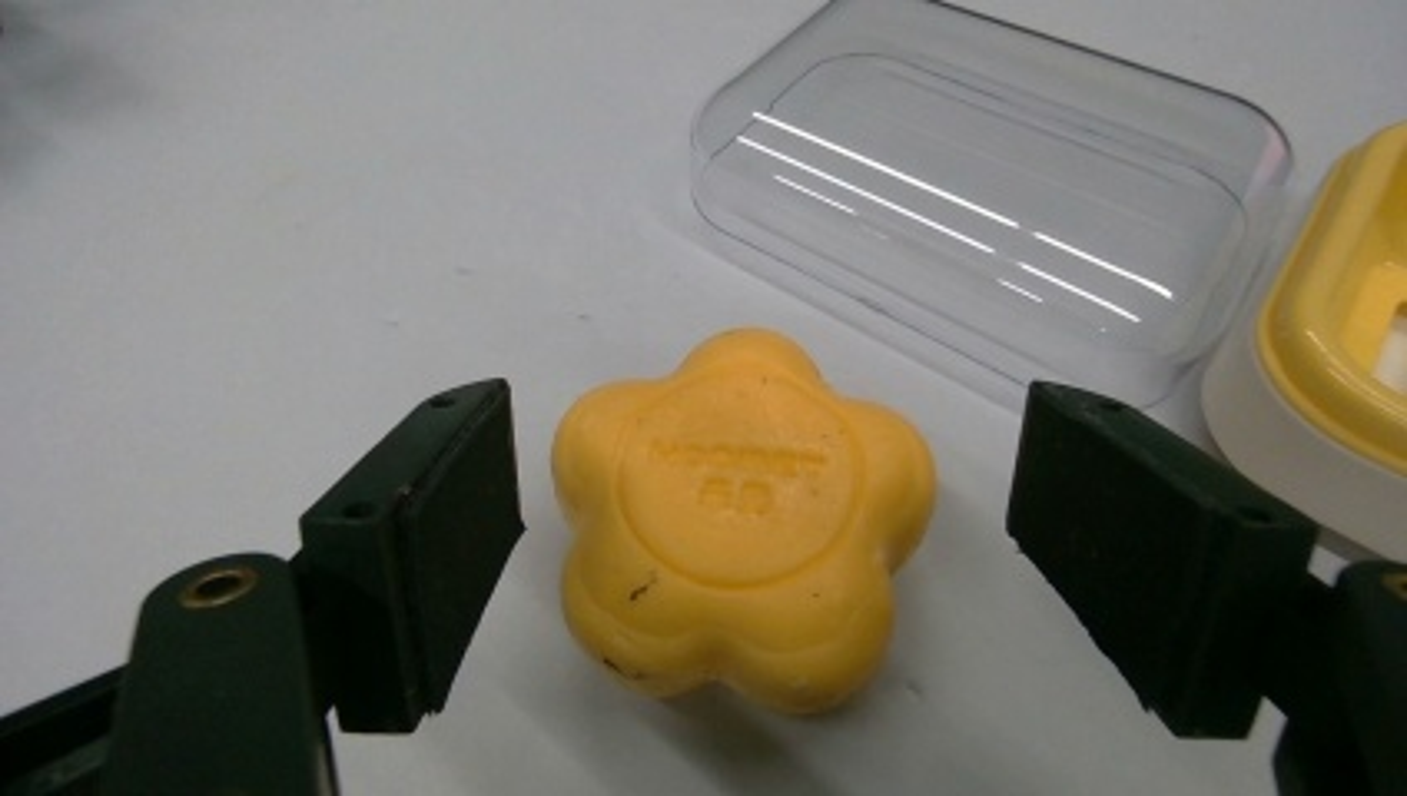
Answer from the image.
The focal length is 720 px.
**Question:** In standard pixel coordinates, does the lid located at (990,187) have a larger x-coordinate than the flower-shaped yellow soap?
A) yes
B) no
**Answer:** A

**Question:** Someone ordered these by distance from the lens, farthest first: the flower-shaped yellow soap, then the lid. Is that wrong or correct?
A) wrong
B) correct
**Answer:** A

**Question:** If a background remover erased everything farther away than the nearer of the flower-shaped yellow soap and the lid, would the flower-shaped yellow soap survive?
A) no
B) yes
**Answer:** B

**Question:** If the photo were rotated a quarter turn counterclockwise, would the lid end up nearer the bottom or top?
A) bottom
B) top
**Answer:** B

